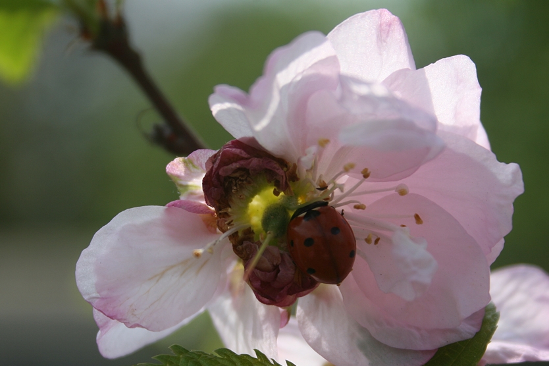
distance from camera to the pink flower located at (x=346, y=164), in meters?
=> 0.074
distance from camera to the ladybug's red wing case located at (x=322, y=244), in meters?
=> 0.069
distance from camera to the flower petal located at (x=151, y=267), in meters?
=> 0.073
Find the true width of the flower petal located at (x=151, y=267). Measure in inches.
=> 0.4
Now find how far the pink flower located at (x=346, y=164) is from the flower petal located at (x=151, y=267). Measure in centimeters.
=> 1.7
